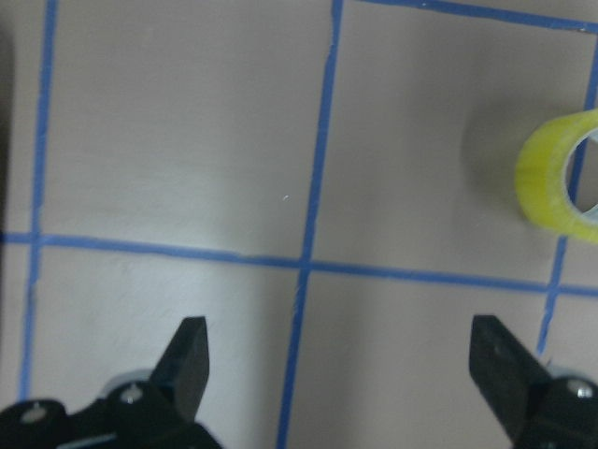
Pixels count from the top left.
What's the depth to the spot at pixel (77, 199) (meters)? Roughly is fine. 0.38
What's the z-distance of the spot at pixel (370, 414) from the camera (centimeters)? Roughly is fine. 42
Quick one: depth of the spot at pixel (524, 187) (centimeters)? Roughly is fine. 38
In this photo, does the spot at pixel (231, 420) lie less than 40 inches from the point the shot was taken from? Yes.
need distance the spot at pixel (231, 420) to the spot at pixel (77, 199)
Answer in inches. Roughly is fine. 10
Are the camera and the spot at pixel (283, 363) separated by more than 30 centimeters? Yes.
